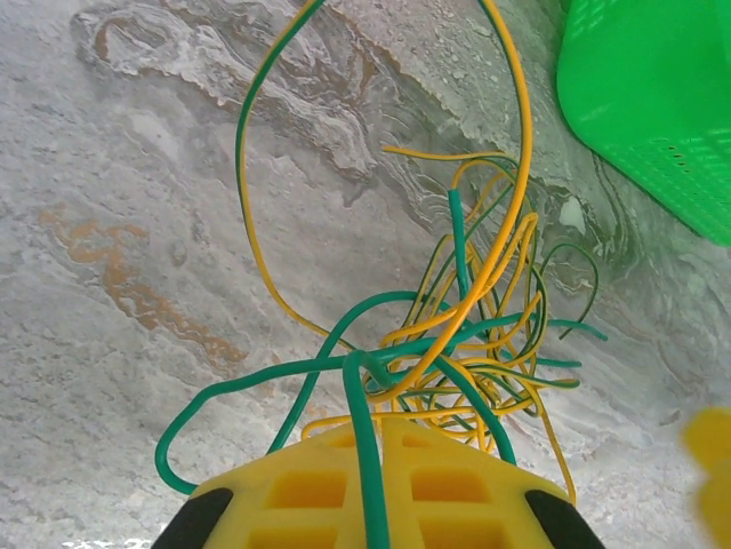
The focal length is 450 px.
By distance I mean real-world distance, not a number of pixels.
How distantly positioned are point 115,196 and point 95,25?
0.167 ft

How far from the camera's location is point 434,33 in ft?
0.645

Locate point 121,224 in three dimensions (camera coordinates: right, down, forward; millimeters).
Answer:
(-74, -15, 133)

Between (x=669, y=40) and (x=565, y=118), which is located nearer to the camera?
(x=669, y=40)

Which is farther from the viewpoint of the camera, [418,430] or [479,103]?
[479,103]

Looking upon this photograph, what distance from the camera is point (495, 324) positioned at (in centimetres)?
19.6

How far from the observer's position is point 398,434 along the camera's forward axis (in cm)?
8.2

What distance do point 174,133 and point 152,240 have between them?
0.115 ft

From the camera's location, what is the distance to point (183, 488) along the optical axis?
0.136 metres

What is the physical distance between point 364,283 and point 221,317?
0.180ft

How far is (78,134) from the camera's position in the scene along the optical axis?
5.05 inches

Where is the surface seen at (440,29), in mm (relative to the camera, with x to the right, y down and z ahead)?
(31, -110, 199)

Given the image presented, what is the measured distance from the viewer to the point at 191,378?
14.0cm

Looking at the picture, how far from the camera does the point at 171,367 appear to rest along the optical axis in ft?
0.451

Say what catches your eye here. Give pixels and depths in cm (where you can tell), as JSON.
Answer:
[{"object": "green cable", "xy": [356, 389]}, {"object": "bench", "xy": [138, 230], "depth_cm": 13.5}]

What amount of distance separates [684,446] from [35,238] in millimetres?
353

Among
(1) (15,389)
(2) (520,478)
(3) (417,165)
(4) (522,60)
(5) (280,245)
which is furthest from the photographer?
(4) (522,60)

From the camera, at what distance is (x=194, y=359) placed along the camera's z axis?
14.1 cm
